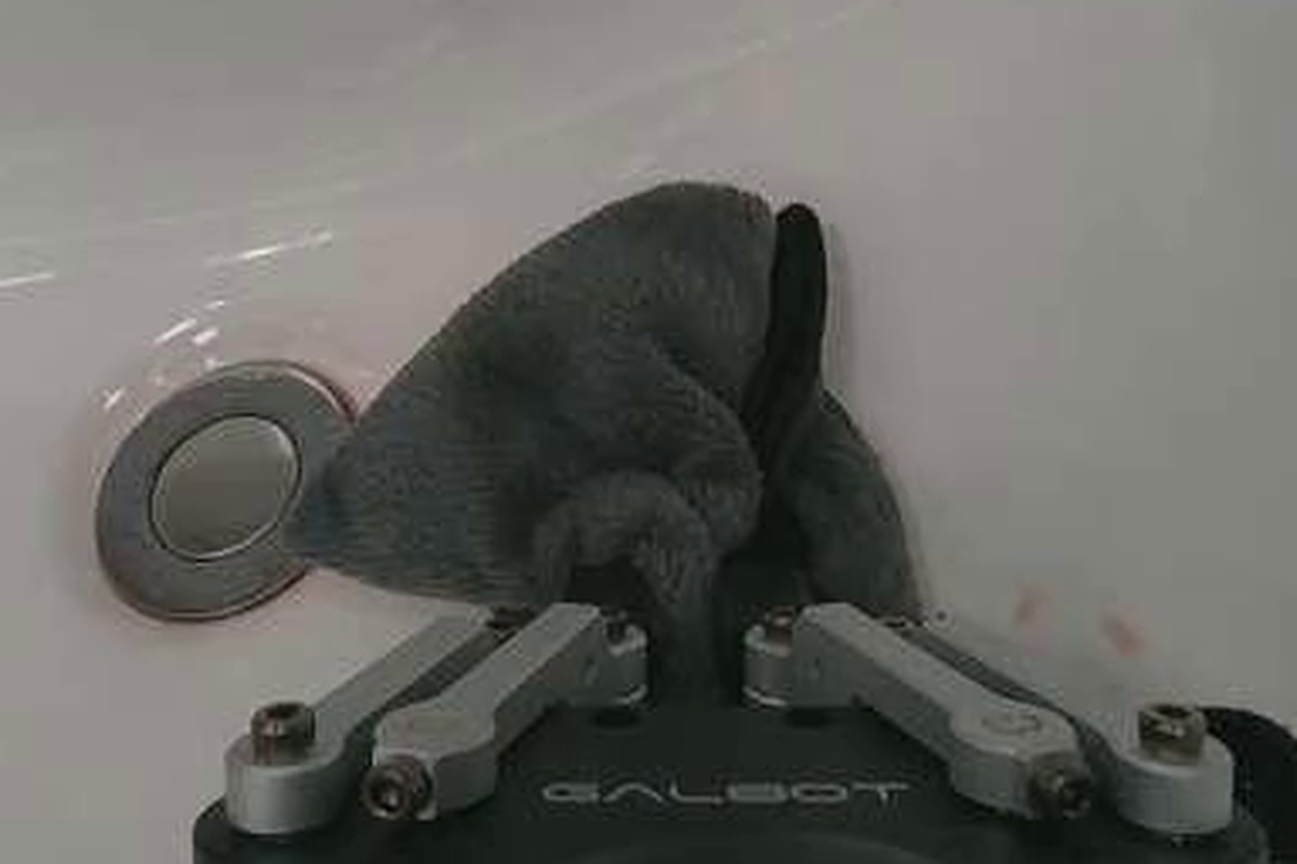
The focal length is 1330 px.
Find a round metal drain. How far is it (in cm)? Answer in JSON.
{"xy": [204, 479], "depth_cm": 27.9}
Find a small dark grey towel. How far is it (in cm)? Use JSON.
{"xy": [618, 411], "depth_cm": 20.8}
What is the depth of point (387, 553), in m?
0.215
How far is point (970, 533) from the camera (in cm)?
23.2
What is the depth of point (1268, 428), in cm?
21.8
